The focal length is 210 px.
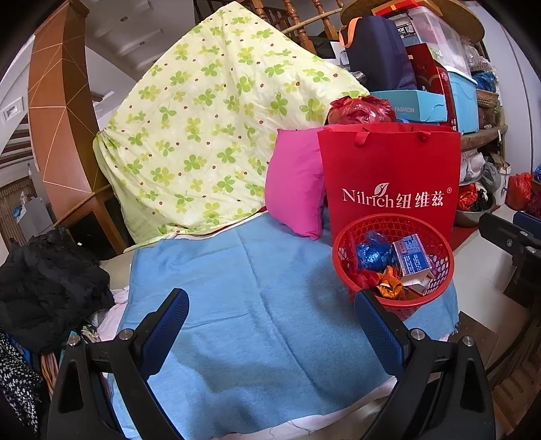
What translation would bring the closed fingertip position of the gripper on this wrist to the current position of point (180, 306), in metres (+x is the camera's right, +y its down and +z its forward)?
(-0.049, 0.006, -0.030)

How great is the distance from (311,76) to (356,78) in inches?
7.24

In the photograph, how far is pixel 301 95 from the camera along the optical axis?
69.0 cm

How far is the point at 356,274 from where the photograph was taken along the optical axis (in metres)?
0.346

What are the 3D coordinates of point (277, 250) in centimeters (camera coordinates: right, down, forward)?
(2.7, 5.9, 66.8)

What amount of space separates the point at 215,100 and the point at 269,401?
1297 millimetres

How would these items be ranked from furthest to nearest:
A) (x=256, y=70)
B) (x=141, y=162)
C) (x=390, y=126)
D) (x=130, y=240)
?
(x=130, y=240) > (x=141, y=162) > (x=256, y=70) > (x=390, y=126)

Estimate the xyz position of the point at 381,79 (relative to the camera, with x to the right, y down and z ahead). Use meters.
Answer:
(0.427, -0.583, 0.541)

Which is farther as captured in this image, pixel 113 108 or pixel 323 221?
pixel 113 108

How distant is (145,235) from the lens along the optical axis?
3.703ft

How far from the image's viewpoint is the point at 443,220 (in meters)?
0.374

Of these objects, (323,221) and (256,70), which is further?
(256,70)

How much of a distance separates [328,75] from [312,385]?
97.1 centimetres

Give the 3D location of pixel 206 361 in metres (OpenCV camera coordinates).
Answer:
(-0.139, 0.284, 0.375)

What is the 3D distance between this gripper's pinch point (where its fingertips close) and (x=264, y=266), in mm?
490

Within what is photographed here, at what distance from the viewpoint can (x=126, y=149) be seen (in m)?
0.934

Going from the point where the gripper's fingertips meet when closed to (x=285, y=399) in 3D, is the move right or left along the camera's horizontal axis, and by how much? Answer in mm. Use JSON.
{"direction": "right", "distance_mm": 28}

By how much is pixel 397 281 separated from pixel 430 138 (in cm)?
28.7

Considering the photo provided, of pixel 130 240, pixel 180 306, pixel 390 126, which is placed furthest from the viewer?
pixel 130 240

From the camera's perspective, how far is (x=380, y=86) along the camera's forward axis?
56.4 cm

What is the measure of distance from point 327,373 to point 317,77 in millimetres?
929

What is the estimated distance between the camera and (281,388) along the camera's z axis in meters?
0.293

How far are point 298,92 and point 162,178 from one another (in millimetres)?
838

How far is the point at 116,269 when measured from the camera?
803 mm

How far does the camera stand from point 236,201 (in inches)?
42.05

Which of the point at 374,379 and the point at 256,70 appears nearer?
the point at 374,379

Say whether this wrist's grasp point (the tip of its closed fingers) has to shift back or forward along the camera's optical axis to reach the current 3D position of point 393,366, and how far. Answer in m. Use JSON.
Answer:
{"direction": "back", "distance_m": 0.071}
